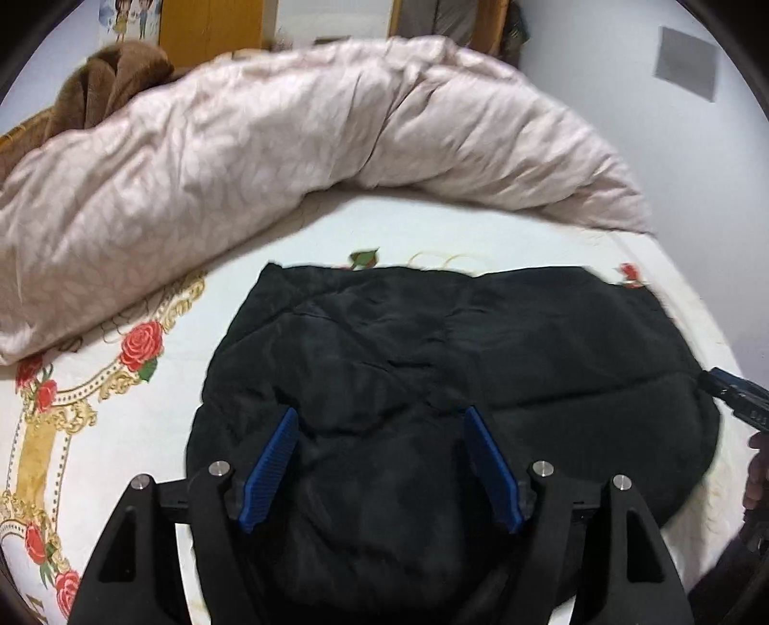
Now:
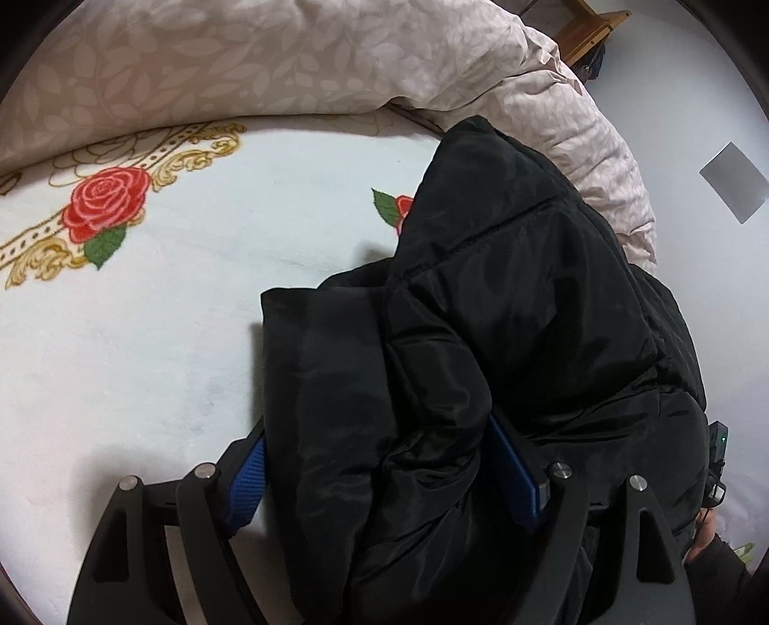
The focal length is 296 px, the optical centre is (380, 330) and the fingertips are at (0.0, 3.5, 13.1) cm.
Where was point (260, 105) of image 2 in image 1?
[208, 254]
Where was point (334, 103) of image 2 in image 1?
[257, 224]
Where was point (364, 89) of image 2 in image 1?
[268, 207]
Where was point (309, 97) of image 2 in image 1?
[236, 232]
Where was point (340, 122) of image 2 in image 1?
[272, 231]
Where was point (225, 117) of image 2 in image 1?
[193, 268]
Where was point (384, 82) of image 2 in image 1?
[276, 197]
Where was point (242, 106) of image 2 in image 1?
[198, 259]
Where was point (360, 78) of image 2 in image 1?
[257, 204]
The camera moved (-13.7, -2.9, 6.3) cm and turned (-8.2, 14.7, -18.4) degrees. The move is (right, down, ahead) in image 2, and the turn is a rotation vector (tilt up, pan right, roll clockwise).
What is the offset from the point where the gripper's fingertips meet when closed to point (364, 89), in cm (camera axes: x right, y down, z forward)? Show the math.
In image 1: (268, 207)
Lens distortion: too large to triangulate
Depth by eye ≈ 19.6 cm
Right of the camera ≈ -1.4 cm
Down from the camera ≈ -21.2 cm
From the fingertips = (right, down, depth) − fingertips = (-1.4, -21.2, 19.6) − (0.0, 3.5, 13.1) = (-1.4, -24.7, 6.5) cm
Between the fingers? no
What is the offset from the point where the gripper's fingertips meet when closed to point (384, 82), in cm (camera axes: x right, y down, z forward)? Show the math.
In image 1: (276, 197)
Lens distortion: too large to triangulate
Depth by eye ≈ 19.4 cm
Right of the camera ≈ 0.4 cm
Down from the camera ≈ -22.0 cm
From the fingertips = (right, down, depth) − fingertips = (0.4, -22.0, 19.4) − (0.0, 3.5, 13.1) = (0.4, -25.5, 6.3) cm
Between the fingers? no
